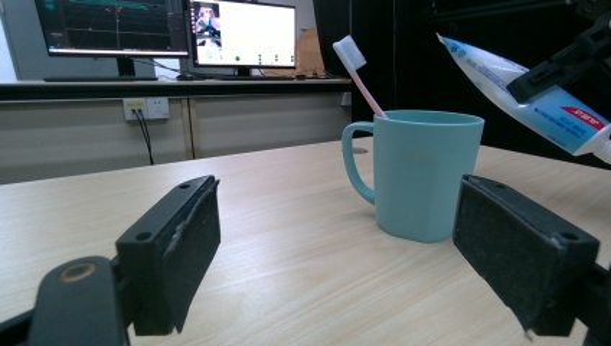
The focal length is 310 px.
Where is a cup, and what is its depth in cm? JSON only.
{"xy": [425, 140], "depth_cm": 23.0}
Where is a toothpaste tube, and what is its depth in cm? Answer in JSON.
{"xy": [556, 116], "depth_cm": 29.0}
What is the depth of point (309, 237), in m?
0.271
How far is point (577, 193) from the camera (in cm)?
37.0
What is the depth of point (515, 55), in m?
0.992
